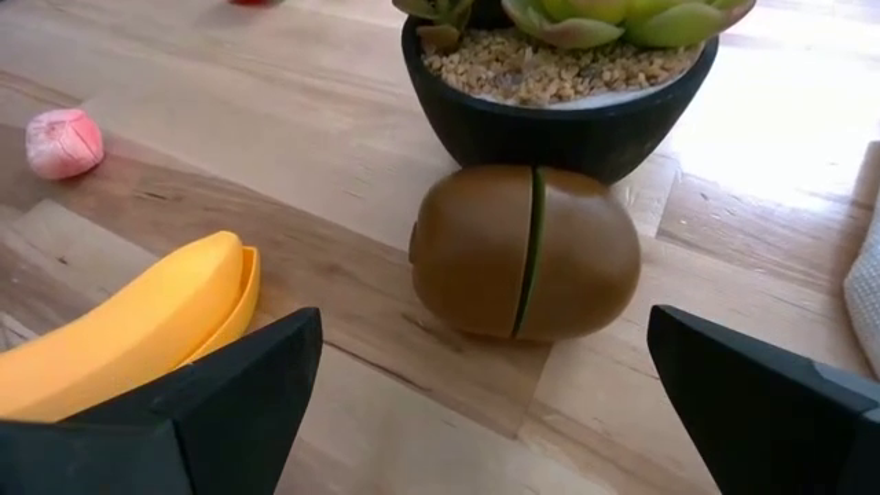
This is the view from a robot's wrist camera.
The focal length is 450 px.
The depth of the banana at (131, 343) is 4.9 inches.
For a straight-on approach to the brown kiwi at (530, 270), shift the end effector 0.4 inches to the right and 0.4 inches up.
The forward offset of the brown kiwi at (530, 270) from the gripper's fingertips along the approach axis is 0.4 inches.
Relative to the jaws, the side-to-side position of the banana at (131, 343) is 3.9 inches to the left.
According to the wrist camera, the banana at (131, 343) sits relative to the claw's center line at 0.5 inches down.
